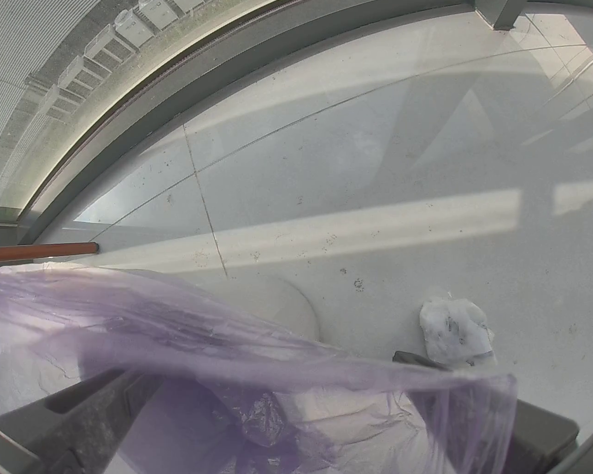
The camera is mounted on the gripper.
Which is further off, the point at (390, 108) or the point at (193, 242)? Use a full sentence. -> Ranking the point at (390, 108) and the point at (193, 242) by depth, the farther comes out as the point at (193, 242).
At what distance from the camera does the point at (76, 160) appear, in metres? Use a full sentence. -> Measured from the camera, the point at (76, 160) is 0.413 metres away.
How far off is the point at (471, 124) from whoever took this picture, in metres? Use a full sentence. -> By my estimate, the point at (471, 124) is 0.308 metres from the camera.
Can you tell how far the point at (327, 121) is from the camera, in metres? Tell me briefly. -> The depth of the point at (327, 121) is 0.354 metres.
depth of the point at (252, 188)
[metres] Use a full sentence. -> The distance between the lens and the point at (252, 188) is 0.374 metres.
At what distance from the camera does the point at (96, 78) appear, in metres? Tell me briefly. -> The point at (96, 78) is at a depth of 0.316 metres.
